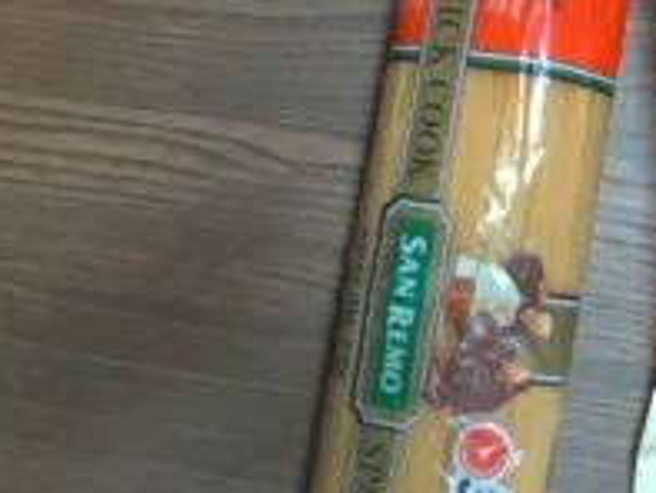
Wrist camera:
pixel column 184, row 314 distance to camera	416 mm
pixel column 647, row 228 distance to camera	404 mm
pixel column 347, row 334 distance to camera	391 mm
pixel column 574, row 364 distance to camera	407 mm
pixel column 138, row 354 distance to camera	417 mm
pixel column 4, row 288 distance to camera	420 mm
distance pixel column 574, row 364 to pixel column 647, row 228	57 mm
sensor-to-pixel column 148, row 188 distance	416 mm
